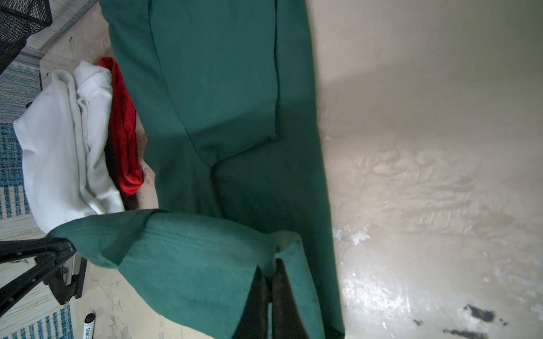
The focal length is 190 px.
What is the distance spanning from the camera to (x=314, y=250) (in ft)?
0.57

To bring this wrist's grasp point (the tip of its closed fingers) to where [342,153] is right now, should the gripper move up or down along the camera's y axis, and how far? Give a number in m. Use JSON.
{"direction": "up", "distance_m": 0.061}

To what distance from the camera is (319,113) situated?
0.17m

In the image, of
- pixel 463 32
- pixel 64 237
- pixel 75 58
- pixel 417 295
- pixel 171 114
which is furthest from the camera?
pixel 75 58

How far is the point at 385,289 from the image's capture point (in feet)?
0.51

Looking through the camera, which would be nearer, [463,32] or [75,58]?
[463,32]

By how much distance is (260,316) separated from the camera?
6.3 centimetres

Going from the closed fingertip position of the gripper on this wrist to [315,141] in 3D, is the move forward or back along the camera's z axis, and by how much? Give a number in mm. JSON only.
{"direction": "forward", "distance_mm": 74}

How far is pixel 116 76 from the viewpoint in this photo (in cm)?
28.3

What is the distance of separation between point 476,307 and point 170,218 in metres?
0.22

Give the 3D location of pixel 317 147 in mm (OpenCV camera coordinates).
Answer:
(43, -16, 168)

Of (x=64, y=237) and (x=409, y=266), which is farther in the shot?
(x=64, y=237)

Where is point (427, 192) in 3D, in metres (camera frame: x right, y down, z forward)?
(0.117, 0.017, 0.140)

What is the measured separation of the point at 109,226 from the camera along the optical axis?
0.476 feet

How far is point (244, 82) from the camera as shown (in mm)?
193

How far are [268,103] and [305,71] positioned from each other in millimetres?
42

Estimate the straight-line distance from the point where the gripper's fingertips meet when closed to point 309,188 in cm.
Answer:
9.3

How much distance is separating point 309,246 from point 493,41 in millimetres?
185

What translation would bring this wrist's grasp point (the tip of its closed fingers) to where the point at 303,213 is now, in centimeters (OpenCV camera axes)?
(3.3, -1.0, 8.4)

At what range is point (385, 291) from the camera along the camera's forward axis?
0.16 m

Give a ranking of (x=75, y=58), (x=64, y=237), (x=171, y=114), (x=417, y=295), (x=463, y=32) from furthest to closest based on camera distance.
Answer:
(x=75, y=58) → (x=171, y=114) → (x=64, y=237) → (x=417, y=295) → (x=463, y=32)

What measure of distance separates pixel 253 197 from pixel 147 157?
0.535ft

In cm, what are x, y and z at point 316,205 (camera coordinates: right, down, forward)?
(4.3, 3.2, 17.1)

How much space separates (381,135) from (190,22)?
0.771 feet

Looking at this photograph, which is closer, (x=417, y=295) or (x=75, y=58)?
(x=417, y=295)

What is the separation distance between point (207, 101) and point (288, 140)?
10.6 cm

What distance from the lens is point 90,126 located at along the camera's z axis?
0.804 ft
